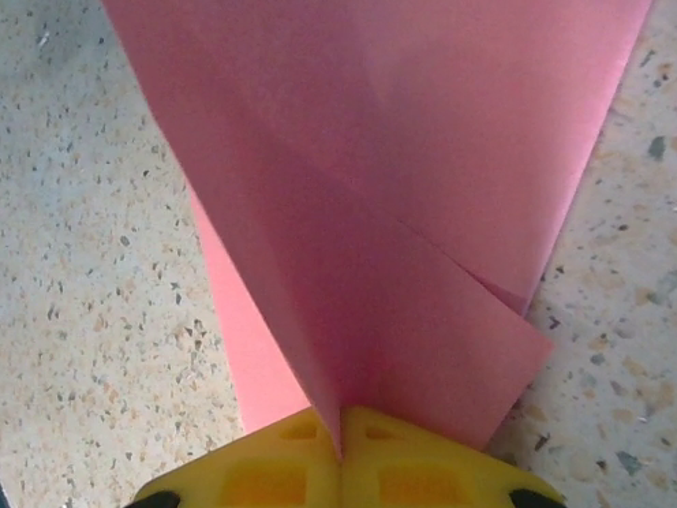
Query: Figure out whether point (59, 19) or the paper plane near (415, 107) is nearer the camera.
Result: Between the paper plane near (415, 107) and point (59, 19), the one that comes first in depth is the paper plane near (415, 107).
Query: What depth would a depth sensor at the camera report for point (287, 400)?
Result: Point (287, 400) is at a depth of 10.7 cm.
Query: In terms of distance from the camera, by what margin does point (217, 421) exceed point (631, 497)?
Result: The range offset of point (217, 421) beyond point (631, 497) is 5.0 cm.
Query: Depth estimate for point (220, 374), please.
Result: From the viewpoint of this photo, point (220, 374) is 12.1 cm away.
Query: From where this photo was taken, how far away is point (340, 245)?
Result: The camera depth at point (340, 245) is 9.1 cm.
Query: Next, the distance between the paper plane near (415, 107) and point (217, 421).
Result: The distance from the paper plane near (415, 107) to point (217, 421) is 8.1 cm.
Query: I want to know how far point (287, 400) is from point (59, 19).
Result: Point (59, 19) lies at a distance from point (287, 400) of about 15.9 cm.
